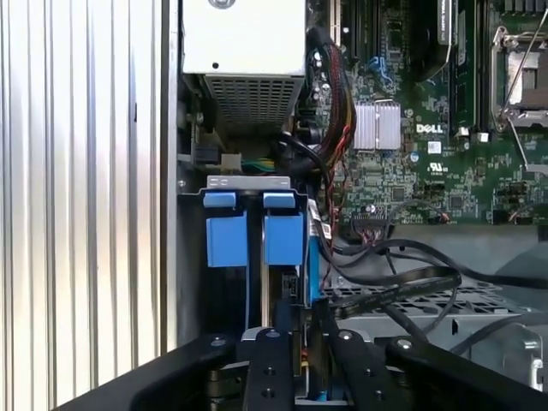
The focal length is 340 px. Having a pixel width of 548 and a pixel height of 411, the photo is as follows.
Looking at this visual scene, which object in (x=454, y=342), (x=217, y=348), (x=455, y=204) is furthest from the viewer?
(x=455, y=204)

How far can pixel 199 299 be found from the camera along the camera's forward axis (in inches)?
9.59

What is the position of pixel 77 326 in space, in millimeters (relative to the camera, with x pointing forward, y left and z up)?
(324, 189, -112)

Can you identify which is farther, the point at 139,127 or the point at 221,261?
the point at 139,127

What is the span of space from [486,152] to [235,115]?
252 millimetres

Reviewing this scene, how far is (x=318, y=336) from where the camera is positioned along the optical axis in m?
0.121

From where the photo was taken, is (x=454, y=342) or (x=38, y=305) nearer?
(x=454, y=342)

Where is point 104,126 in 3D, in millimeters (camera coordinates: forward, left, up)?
(327, 164, 81)

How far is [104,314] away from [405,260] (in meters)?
0.300

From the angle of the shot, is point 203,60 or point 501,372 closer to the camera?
point 203,60

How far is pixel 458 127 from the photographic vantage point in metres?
0.314

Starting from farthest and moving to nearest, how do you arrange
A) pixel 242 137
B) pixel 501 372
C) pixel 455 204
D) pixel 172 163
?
pixel 455 204, pixel 242 137, pixel 501 372, pixel 172 163

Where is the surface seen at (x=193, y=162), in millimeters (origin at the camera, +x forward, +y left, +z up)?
(190, 44, 27)

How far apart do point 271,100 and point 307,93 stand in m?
0.112

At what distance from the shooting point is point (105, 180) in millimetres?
327

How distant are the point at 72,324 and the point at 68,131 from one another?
18.6cm

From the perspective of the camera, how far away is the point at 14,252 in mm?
319

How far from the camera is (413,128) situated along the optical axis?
325 millimetres

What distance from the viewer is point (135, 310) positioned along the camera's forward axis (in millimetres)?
329

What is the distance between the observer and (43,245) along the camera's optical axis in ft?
1.053

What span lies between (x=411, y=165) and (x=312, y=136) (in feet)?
0.351

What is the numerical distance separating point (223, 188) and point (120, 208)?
19.2cm

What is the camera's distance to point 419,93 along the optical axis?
32.4cm
